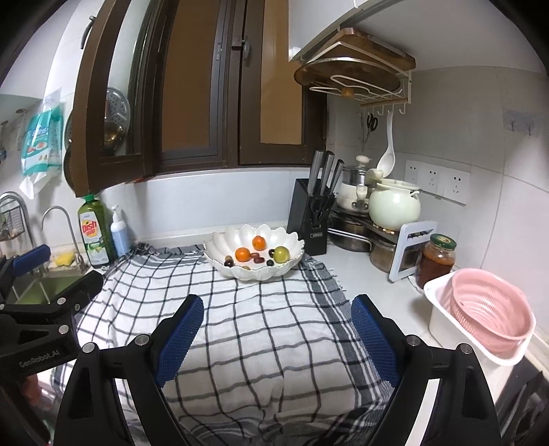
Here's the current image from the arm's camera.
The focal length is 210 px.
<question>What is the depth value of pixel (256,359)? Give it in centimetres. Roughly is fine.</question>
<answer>31 centimetres or so.</answer>
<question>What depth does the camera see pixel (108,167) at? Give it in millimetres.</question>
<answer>Pixel (108,167) sits about 374 millimetres away.</answer>
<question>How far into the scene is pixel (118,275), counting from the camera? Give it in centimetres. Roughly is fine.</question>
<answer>Depth: 50 centimetres.</answer>
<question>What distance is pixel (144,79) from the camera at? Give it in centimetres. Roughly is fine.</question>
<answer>Close to 43 centimetres.</answer>
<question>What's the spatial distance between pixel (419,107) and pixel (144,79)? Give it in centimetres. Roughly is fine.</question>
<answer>Roughly 90 centimetres.</answer>
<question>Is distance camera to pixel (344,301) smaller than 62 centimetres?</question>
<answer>Yes</answer>
